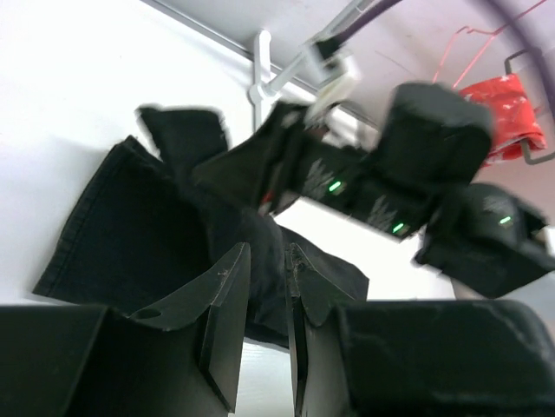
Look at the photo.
- Could you tell me how far to the left or right the dark fabric seen at (145, 230) is from the fingers?
- Best guess: 16.9 centimetres left.
- I need the approach-axis distance from the fingertips to the dark fabric seen at (145, 230).
- 17.9 centimetres from the fingertips.
